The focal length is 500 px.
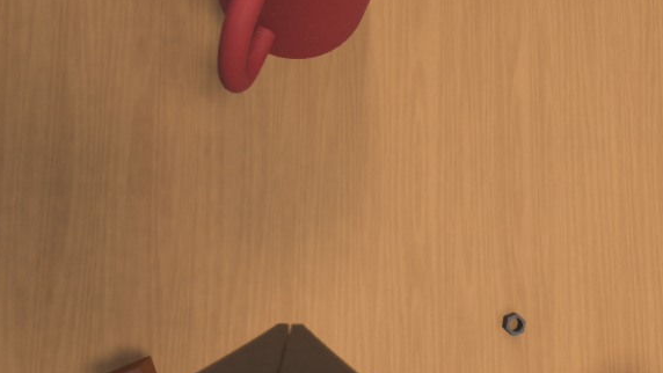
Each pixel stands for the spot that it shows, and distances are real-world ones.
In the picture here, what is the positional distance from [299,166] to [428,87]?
3.09 inches

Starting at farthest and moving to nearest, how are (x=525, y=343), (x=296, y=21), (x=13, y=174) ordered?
(x=525, y=343) → (x=13, y=174) → (x=296, y=21)

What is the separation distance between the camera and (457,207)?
0.253 metres

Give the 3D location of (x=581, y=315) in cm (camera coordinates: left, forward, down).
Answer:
(-13.0, 25.7, 6.7)

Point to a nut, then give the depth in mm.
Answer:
(518,327), 250 mm

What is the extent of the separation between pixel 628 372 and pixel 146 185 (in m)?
0.261

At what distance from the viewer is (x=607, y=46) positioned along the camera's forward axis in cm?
27.3

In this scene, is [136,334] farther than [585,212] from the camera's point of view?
No

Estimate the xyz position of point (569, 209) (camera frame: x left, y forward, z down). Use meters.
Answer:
(-0.126, 0.261, 0.012)

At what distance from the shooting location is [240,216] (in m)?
0.239

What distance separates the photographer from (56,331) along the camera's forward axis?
8.82 inches

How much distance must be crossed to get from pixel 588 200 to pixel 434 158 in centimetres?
8.8

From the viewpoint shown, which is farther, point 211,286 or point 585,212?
point 585,212

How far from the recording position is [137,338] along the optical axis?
22.8 cm

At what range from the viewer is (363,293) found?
0.243m

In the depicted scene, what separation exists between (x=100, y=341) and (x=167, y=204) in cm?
6.7

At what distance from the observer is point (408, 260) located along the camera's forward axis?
0.812 ft

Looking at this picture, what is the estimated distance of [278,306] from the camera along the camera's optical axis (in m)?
0.237
